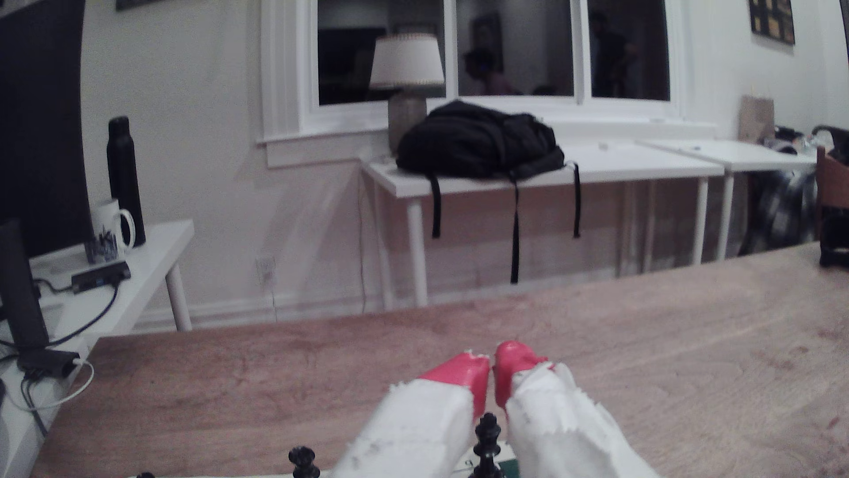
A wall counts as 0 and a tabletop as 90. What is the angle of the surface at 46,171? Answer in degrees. 3
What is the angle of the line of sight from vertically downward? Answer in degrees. 72
